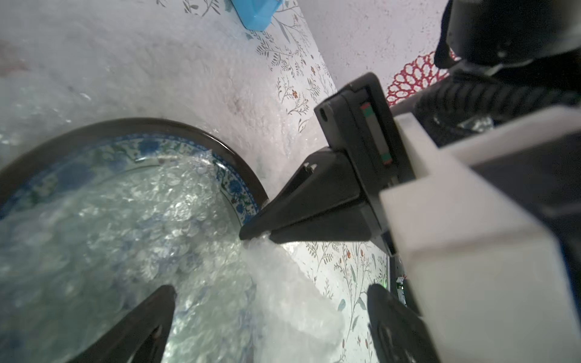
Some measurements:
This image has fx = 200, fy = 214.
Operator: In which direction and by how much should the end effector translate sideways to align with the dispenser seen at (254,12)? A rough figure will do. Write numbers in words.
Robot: Left by thirty-three millimetres
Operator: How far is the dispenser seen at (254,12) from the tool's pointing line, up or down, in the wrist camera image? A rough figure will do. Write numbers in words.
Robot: Up by one hundred forty-eight millimetres
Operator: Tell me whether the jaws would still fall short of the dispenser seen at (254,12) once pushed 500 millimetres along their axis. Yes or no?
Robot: No
